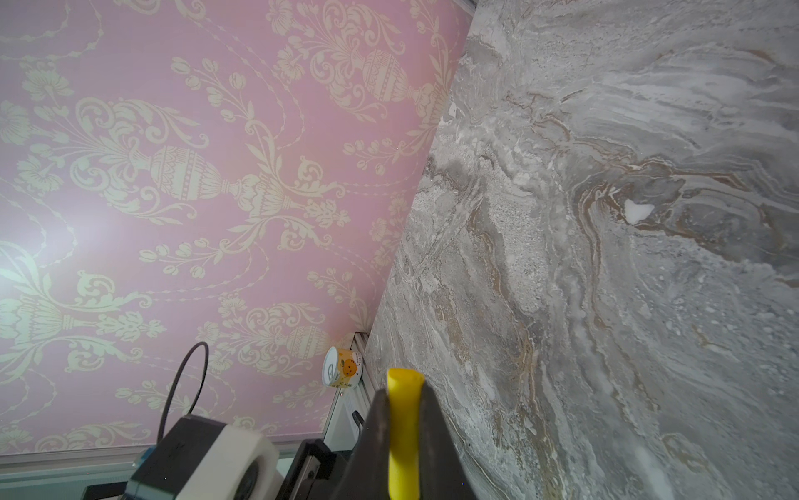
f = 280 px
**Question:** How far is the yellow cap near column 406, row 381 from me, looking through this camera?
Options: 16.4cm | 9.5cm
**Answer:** 9.5cm

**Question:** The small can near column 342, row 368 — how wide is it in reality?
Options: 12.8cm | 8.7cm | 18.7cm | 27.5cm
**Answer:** 8.7cm

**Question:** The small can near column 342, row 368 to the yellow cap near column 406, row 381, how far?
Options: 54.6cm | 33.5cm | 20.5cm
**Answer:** 54.6cm

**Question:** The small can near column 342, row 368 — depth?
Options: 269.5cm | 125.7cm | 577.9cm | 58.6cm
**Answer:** 58.6cm

